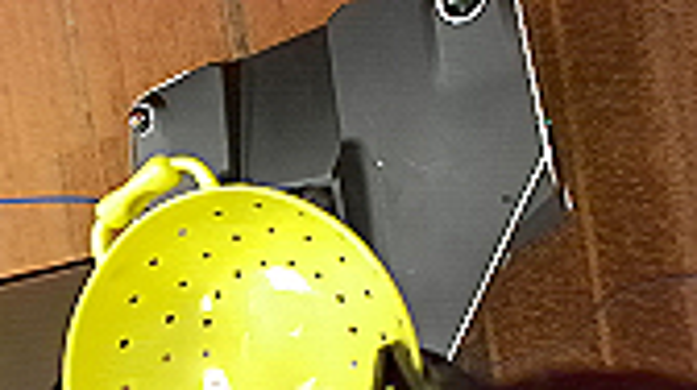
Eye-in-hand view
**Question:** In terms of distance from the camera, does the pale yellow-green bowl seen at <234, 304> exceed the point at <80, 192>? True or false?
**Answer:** false

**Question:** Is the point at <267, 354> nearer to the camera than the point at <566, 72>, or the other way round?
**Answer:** point at <267, 354>

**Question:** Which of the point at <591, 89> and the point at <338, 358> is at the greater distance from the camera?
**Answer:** point at <591, 89>

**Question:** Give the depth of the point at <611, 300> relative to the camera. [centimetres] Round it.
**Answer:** 61

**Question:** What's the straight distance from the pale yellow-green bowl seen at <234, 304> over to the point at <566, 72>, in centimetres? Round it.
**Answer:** 65

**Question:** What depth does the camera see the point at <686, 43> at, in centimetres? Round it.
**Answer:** 55

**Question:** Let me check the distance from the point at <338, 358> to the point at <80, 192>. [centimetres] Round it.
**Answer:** 130

